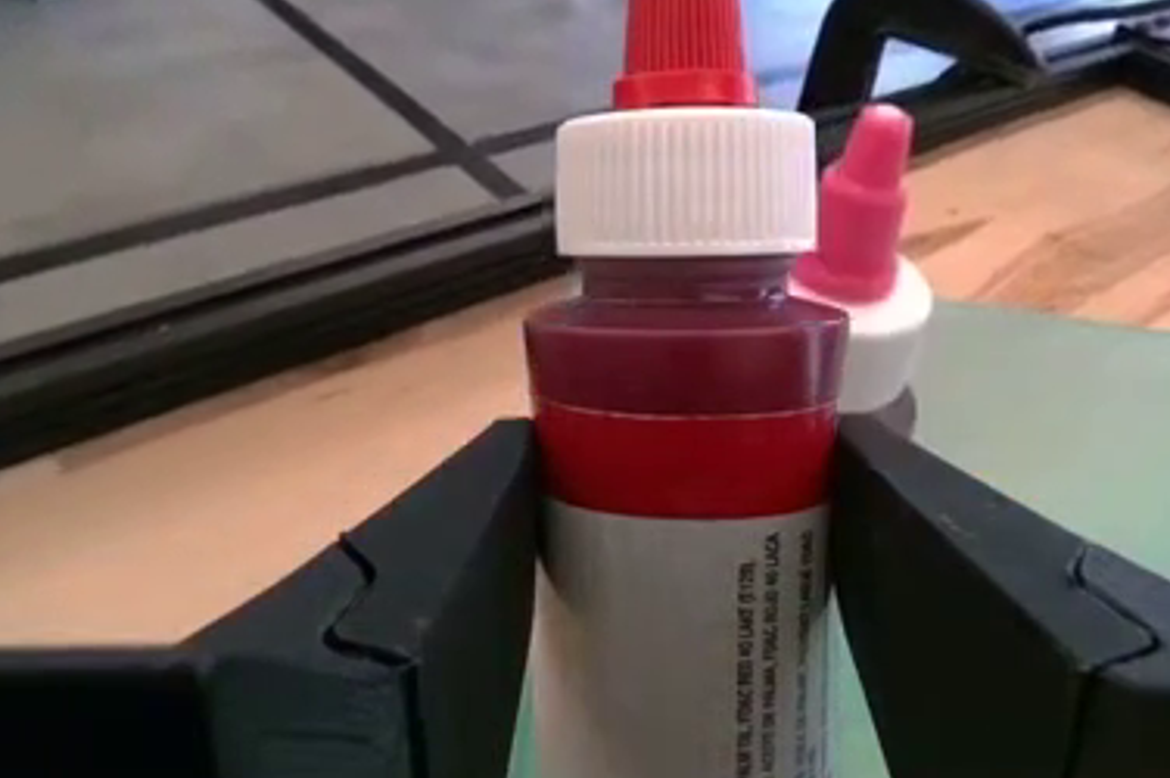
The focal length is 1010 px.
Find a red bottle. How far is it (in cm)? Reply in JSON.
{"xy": [686, 362], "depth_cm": 9.0}
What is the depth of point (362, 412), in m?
0.25
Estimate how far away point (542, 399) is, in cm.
9.9
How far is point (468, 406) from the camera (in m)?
0.25
